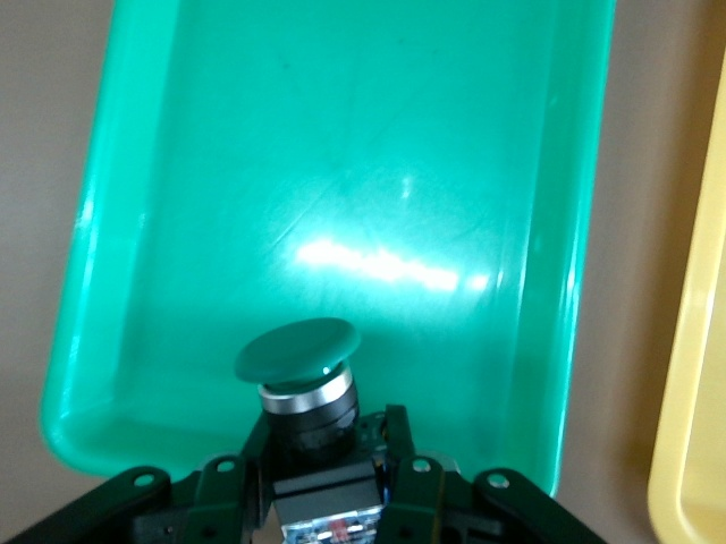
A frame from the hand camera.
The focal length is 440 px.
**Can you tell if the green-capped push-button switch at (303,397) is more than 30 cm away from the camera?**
no

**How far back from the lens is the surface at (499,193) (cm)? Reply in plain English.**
The camera is 23.9 cm from the surface at (499,193).

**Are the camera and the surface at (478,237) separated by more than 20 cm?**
yes

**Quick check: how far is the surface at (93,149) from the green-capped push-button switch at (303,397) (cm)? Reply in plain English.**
roughly 18.0 cm

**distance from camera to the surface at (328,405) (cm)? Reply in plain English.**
It's roughly 12.9 cm from the lens.

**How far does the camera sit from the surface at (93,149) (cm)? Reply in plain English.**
Estimated at 21.9 cm.

